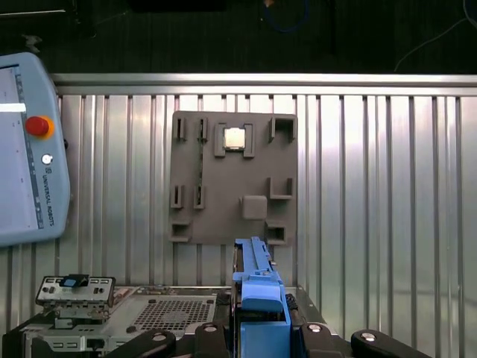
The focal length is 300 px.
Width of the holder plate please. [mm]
202
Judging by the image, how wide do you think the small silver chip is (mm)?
32
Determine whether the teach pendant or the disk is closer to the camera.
disk
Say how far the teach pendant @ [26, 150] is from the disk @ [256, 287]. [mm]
479
